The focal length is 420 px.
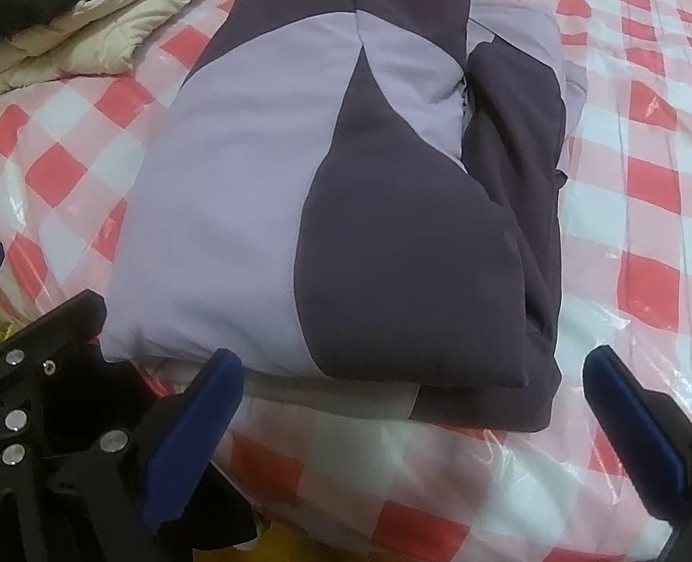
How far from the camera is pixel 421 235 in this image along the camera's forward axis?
0.141 meters

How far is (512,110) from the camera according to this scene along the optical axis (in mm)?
197

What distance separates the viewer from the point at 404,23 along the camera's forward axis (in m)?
0.203

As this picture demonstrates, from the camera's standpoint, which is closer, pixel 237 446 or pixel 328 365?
pixel 328 365

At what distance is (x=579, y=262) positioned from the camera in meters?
0.268

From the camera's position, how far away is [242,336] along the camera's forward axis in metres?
0.166

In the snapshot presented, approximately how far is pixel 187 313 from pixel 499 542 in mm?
218

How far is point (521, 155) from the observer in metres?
0.186

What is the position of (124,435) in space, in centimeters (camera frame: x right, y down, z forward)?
(-4.9, 3.4, 7.6)

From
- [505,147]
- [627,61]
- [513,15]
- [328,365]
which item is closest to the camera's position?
[328,365]

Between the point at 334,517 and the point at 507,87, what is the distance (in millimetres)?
290

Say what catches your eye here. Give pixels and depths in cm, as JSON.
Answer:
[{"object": "cream quilted garment", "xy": [107, 22], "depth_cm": 34.2}]

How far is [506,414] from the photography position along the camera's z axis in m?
0.201

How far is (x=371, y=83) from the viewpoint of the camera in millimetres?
193

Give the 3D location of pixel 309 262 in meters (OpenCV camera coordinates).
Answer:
(-0.013, -0.007, 0.152)

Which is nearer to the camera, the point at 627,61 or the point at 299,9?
the point at 299,9

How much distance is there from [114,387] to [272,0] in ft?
0.976

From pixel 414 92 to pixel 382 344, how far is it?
0.135 meters
